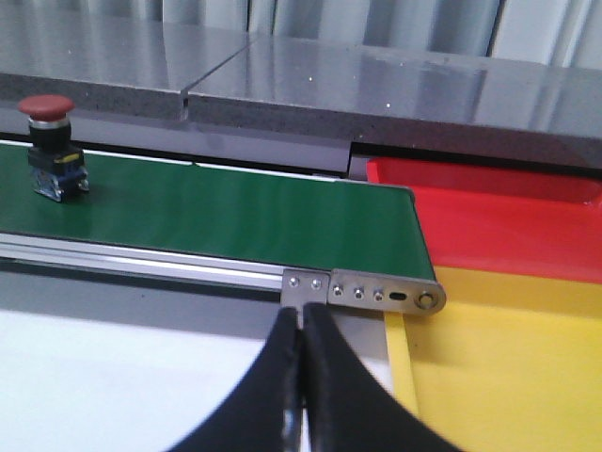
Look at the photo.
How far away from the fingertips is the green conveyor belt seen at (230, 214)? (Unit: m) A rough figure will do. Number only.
0.27
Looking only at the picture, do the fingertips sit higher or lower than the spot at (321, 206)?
lower
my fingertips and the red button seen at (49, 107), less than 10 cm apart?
no
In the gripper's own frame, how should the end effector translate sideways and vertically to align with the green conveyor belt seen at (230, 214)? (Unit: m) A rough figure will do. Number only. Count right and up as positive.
[-0.06, -0.06]
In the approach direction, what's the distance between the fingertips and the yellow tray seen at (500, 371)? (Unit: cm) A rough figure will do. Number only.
18
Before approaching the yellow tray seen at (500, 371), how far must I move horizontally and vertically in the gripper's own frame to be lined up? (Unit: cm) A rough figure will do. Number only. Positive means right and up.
[14, -16]
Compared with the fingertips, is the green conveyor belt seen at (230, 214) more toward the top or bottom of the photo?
top
